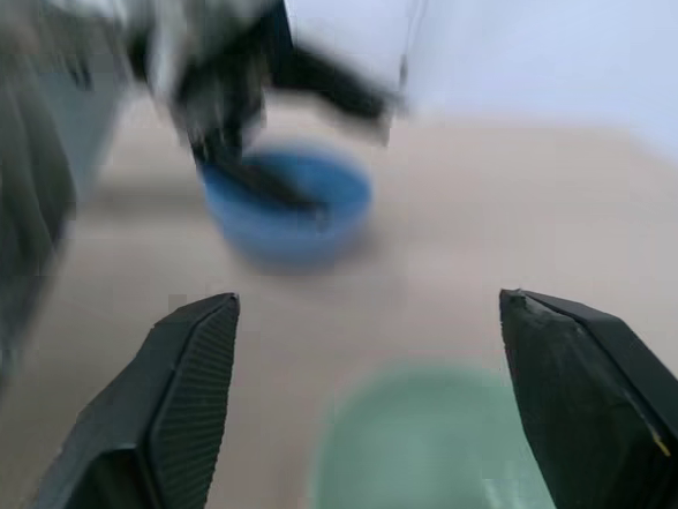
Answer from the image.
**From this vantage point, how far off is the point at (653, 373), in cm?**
Looks like 6.4 centimeters.

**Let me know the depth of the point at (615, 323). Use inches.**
It's about 2.9 inches away.

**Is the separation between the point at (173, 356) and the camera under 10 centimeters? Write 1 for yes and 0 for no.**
1

